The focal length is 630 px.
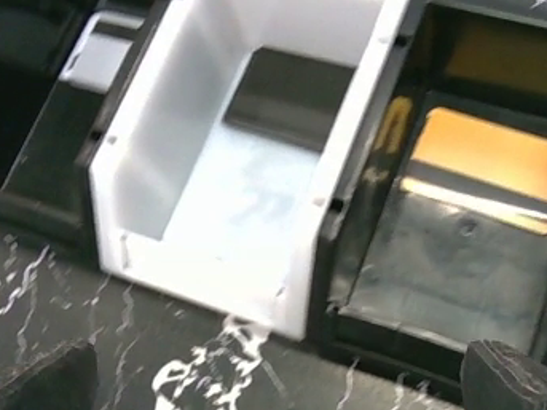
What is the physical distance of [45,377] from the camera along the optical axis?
0.384ft

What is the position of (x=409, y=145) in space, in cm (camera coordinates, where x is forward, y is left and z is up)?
(36.6, -7.9, 3.4)

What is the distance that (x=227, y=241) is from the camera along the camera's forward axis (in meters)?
0.370

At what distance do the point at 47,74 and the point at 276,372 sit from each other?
251mm

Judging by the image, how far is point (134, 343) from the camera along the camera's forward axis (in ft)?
1.191

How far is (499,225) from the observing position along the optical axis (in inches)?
13.25

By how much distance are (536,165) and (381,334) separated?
13.9 cm

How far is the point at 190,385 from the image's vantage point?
1.135 ft

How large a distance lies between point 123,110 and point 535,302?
234 millimetres

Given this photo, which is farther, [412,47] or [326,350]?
[326,350]

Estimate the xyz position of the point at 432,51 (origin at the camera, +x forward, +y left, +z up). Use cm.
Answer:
(34.6, -8.7, 8.2)

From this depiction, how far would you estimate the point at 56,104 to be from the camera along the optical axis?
17.16 inches

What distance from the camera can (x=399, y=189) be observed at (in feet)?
1.171

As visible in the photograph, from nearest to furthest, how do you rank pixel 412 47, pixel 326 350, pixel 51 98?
1. pixel 412 47
2. pixel 326 350
3. pixel 51 98

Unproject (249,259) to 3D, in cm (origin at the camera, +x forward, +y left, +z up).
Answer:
(36.2, 1.3, -3.2)

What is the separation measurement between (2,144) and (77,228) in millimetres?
103

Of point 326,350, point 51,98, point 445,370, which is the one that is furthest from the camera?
point 51,98

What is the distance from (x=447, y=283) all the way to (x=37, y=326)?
0.799 ft

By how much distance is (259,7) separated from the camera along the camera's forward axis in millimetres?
371

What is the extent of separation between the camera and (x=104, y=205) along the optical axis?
0.328m

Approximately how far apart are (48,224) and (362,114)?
0.607ft

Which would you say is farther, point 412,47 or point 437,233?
point 437,233

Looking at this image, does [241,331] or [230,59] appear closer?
[241,331]
